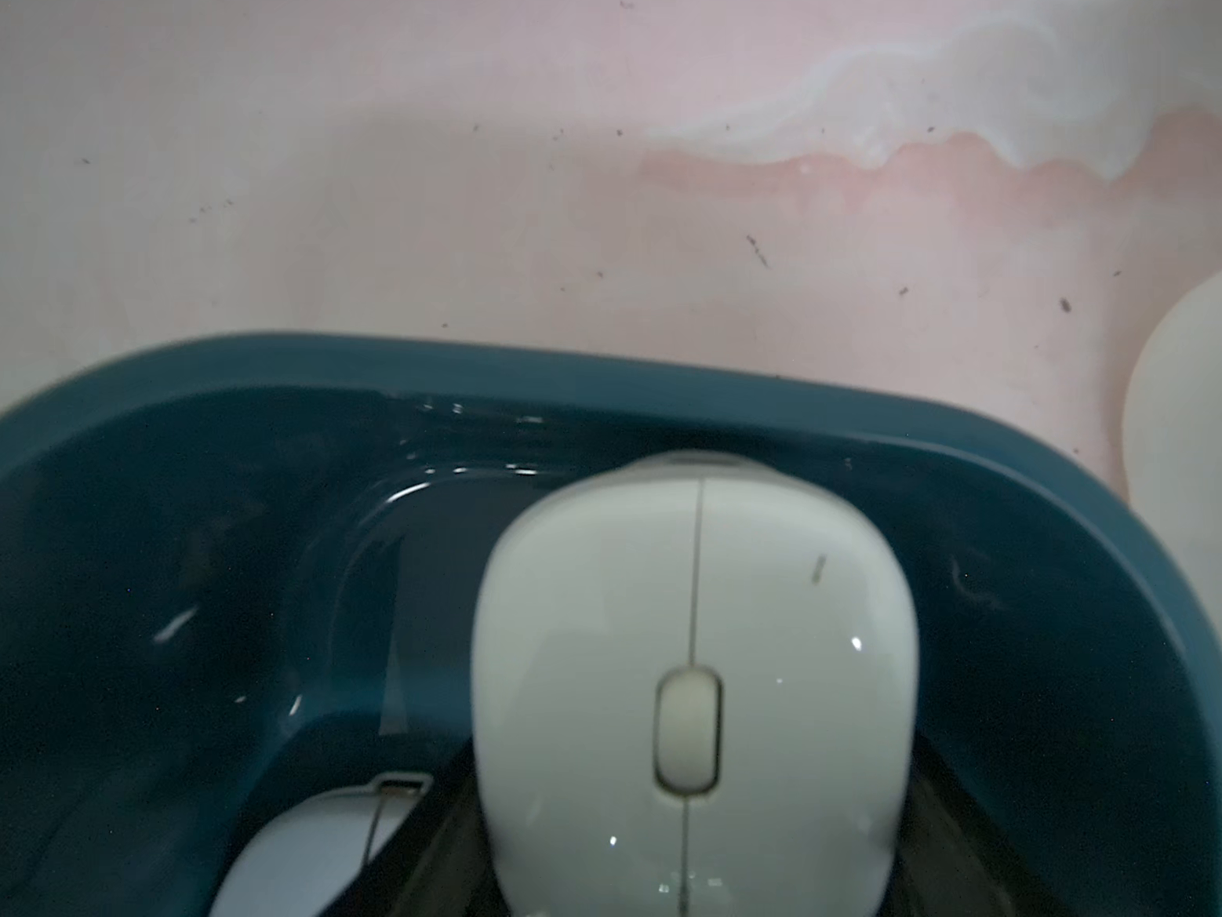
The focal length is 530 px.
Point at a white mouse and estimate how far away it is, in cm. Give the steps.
Position in the image: (656, 703)
Edge pixels: (472, 685), (916, 685)
Size in the image = 916 - 472 = 444 px
Physical size ≈ 5.4 cm
Distance = focal length · physical size / size in the image = 530 · 5.4 / 444 = 6.4 cm
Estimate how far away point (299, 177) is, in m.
0.121
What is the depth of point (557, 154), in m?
0.126
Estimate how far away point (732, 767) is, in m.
0.063
